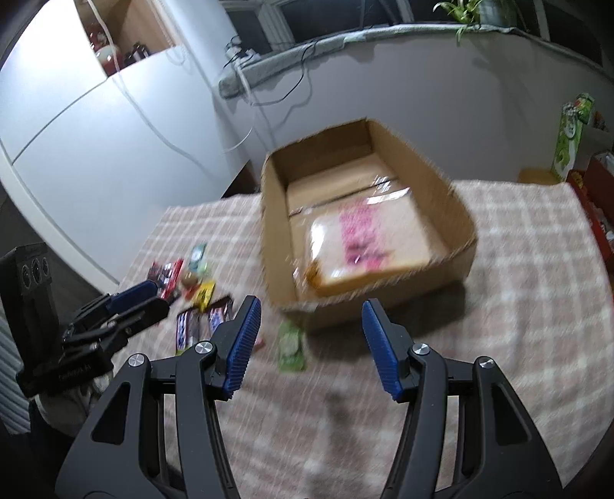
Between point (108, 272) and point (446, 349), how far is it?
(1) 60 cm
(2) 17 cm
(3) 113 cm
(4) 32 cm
(1) 60 cm
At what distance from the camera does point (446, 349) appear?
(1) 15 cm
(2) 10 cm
(1) 15 cm
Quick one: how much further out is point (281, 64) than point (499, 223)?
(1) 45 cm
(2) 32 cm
(2) 32 cm
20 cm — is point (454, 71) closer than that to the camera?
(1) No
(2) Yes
(1) No
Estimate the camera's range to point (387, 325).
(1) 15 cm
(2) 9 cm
(2) 9 cm
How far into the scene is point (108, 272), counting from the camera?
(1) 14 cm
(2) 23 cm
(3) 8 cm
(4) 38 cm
(4) 38 cm
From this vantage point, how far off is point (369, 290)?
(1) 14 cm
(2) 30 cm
(1) 14 cm
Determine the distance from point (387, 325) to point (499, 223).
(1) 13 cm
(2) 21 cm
(2) 21 cm
